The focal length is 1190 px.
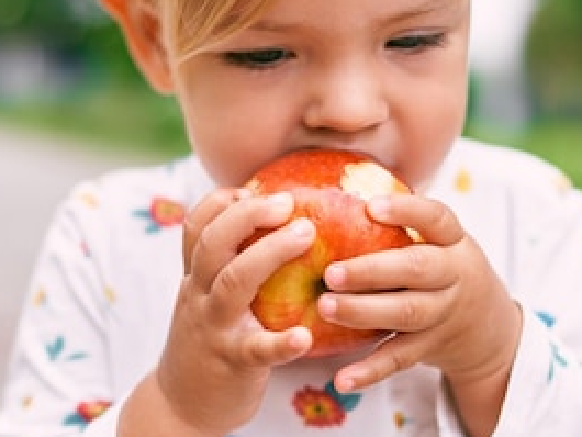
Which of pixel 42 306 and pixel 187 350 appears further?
pixel 42 306

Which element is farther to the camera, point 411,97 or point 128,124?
point 128,124

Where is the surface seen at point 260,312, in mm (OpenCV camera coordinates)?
(-22, 68, 858)

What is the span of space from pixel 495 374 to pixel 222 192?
0.26 metres

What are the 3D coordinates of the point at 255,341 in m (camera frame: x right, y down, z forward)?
(-0.02, 0.09, 0.83)

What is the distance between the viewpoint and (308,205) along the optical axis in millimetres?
860

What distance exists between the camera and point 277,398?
1.01m

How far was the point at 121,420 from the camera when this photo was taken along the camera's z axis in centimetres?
94

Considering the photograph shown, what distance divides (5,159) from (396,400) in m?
17.1

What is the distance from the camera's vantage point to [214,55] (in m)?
0.93

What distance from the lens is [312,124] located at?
915mm

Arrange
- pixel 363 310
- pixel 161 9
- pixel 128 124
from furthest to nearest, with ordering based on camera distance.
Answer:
pixel 128 124 > pixel 161 9 > pixel 363 310

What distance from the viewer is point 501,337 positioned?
92cm

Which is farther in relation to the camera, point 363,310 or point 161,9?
point 161,9

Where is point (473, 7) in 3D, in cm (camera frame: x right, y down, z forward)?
(15, -17, 100)

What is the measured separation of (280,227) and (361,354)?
0.21m

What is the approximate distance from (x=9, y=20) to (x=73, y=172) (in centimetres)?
2927

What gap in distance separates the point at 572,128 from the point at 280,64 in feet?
130

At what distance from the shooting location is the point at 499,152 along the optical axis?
3.82ft

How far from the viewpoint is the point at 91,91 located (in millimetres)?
36180

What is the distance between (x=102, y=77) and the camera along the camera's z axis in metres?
36.3

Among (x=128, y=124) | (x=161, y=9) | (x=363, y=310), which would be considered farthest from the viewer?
(x=128, y=124)

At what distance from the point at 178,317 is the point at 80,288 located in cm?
22
